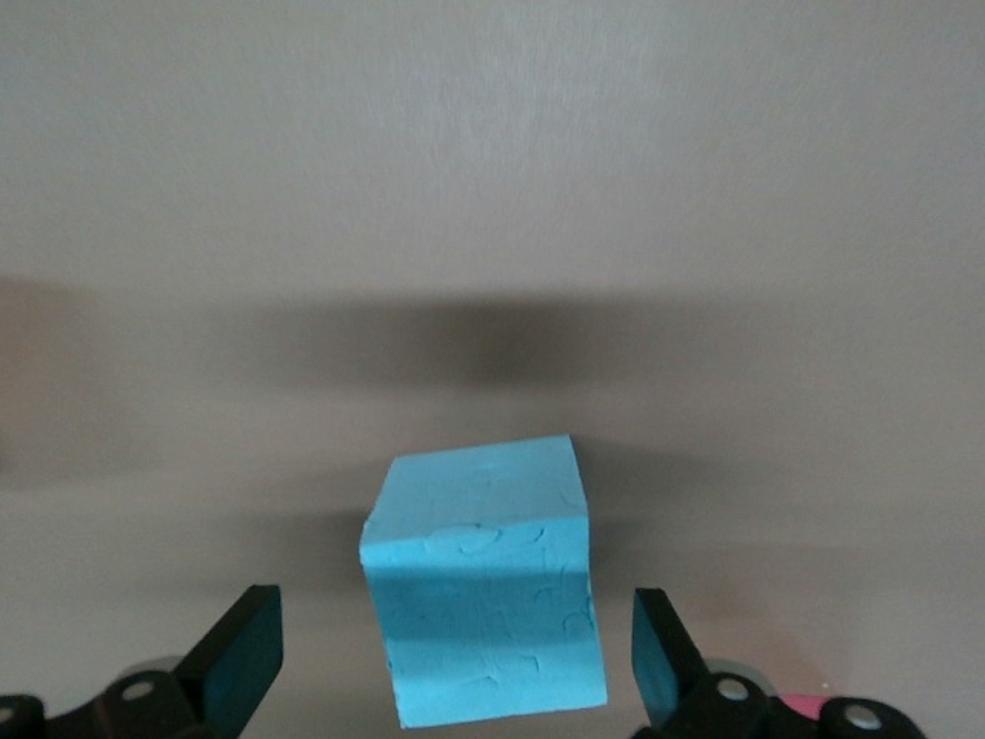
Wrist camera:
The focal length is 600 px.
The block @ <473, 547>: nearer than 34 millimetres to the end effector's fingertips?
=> yes
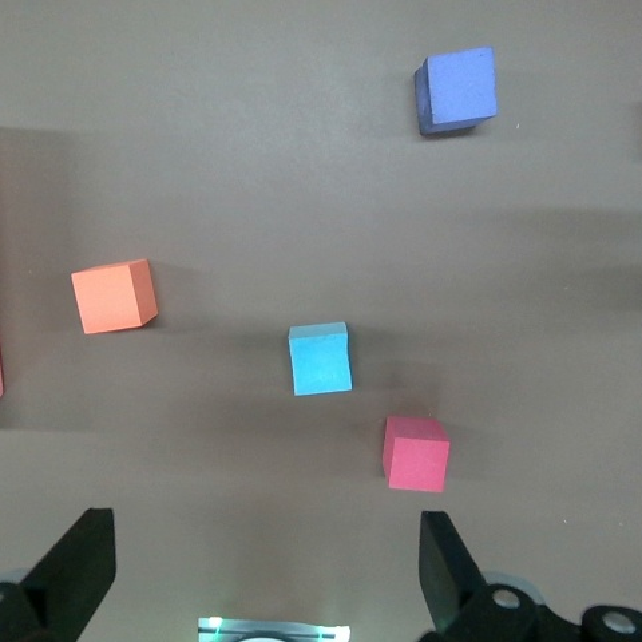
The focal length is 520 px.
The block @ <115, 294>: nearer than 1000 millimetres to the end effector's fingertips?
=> yes
